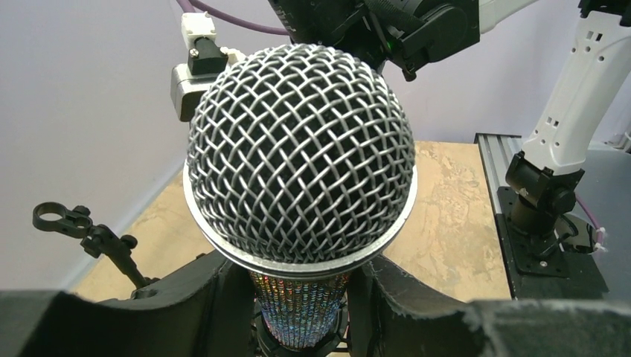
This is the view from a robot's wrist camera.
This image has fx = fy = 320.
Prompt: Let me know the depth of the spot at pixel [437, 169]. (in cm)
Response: roughly 70.3 cm

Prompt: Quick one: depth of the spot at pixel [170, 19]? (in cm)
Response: roughly 75.8 cm

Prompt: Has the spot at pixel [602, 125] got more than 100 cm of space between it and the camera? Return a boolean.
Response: false

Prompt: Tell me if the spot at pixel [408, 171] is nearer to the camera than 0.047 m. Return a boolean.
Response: false

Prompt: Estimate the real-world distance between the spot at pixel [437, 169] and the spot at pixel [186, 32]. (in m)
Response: roughly 0.611 m

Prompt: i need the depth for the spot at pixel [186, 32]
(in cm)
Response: roughly 20.1 cm

